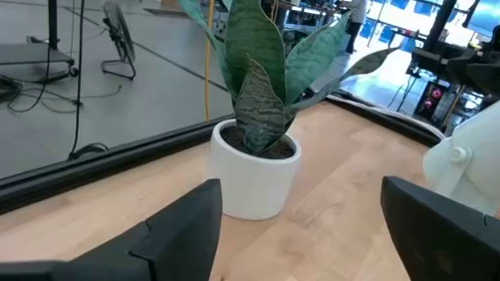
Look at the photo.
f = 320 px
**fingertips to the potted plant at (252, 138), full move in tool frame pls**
2.9 centimetres left / 5.9 centimetres down / 20.0 centimetres forward.

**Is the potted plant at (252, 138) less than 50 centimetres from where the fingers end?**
Yes.

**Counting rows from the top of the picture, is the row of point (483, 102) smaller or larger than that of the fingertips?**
Smaller.

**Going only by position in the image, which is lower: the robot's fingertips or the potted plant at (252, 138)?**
The robot's fingertips.

